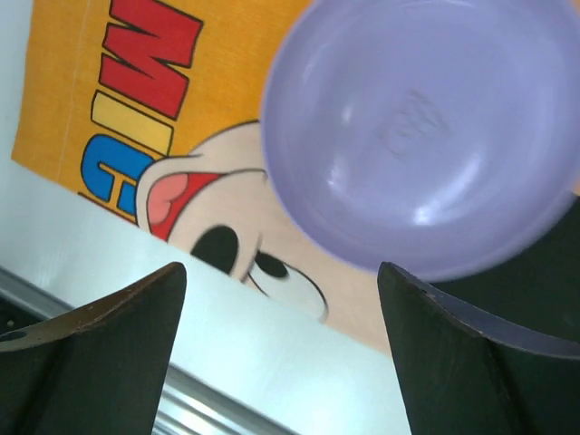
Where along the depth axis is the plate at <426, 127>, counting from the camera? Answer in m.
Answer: Around 0.239 m
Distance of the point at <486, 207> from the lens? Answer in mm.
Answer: Around 242 mm
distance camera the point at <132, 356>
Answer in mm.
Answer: Around 97 mm
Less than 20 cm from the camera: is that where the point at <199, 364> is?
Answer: Nope
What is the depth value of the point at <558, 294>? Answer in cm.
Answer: Around 25.5 cm
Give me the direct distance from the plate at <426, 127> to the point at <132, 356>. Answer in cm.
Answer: Around 22.0 cm
